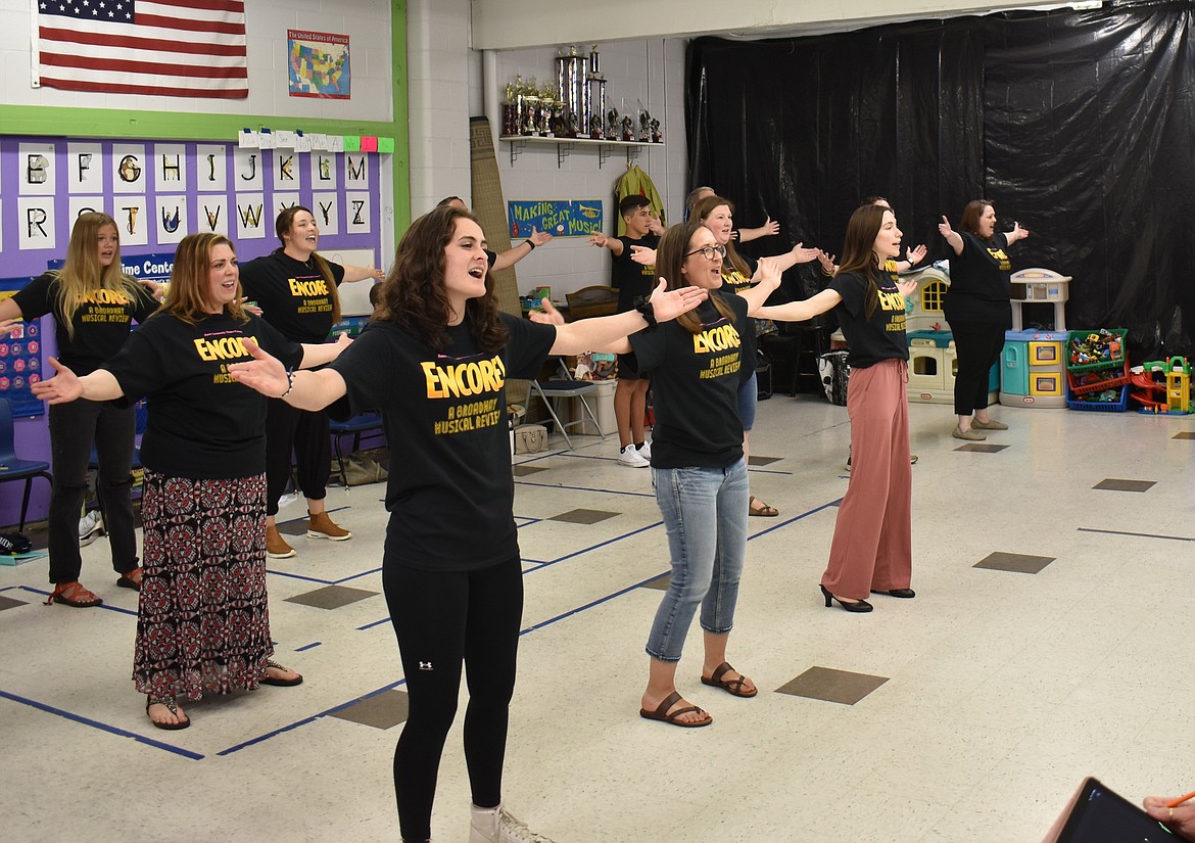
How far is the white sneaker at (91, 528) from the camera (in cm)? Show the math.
Edge pixels: (91, 509), (90, 544)
True size across the line of sight ≈ 18.3 cm
Size in the image = √((91 − 90)² + (544 − 509)²) = 35 px
Focal length ≈ 1300 px
Depth = focal length × true size / size in the image = 1300 × 18.3 / 35 = 679.7 cm
